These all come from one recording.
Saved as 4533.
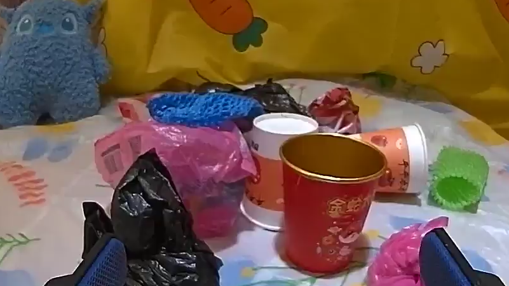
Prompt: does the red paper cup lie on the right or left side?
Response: right

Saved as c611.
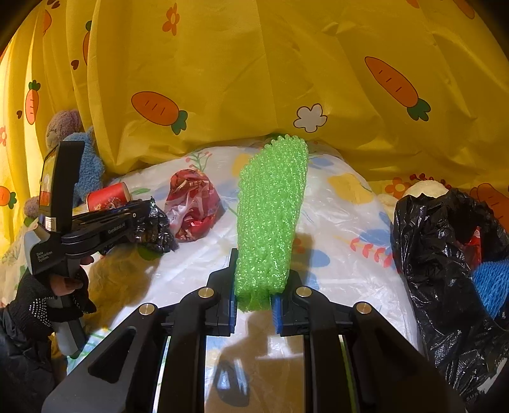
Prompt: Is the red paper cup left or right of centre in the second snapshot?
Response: left

